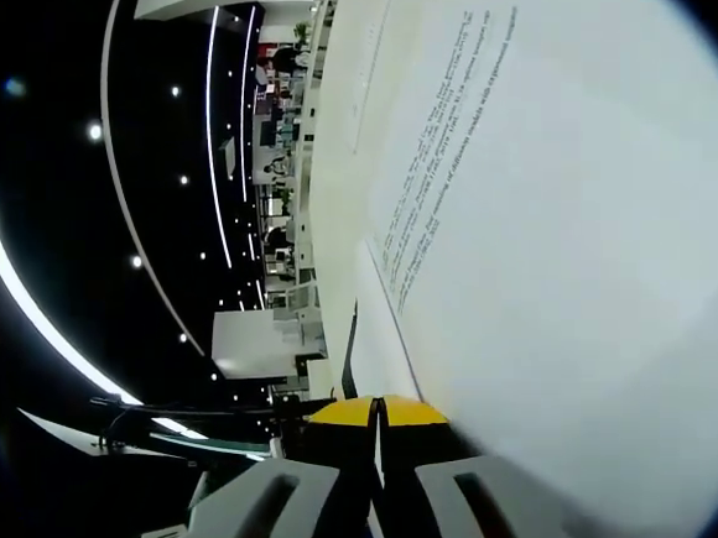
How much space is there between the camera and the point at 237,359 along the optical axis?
12.831 feet

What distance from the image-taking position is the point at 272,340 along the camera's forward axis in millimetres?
4039

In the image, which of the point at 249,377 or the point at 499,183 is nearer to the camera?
the point at 499,183

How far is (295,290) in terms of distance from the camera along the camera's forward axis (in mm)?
3101

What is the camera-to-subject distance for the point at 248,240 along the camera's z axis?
5593 mm

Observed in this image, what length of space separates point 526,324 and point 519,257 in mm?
19

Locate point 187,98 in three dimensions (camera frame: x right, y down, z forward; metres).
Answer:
(-2.884, -2.889, 2.944)

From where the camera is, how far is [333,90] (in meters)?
0.438

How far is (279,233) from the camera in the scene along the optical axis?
14.799 feet

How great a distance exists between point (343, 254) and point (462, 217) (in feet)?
0.925

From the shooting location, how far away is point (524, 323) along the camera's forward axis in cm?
6.2

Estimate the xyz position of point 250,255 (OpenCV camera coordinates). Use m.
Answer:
(-2.471, -0.333, 5.609)

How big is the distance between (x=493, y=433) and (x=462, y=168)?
97 mm

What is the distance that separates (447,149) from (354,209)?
8.06 inches

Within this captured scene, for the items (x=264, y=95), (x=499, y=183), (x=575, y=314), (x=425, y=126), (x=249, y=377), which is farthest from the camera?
(x=249, y=377)

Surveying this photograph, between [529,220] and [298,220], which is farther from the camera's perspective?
[298,220]

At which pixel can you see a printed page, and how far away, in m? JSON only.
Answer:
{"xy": [561, 230], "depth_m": 0.049}

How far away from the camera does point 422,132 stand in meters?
0.113
